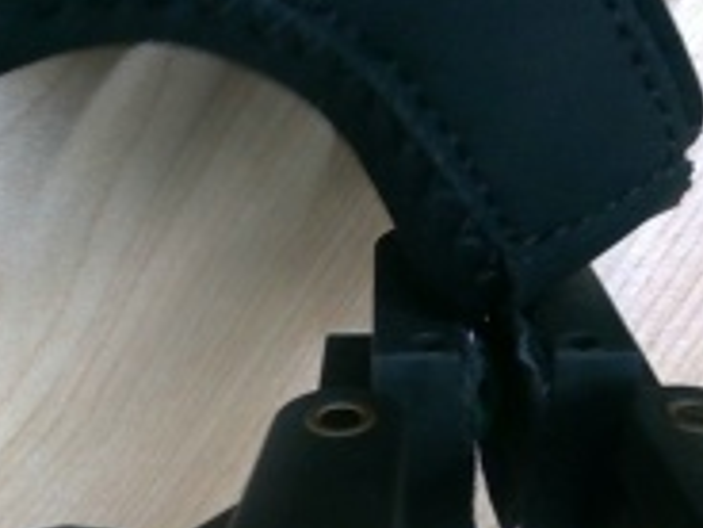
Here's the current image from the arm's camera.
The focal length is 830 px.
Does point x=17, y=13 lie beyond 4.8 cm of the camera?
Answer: yes
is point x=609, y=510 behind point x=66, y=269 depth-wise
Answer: no
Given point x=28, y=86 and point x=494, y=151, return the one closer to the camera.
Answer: point x=494, y=151
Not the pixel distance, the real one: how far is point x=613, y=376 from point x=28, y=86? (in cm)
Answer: approximately 8.2 cm
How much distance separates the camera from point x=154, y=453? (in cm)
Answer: approximately 11.9 cm
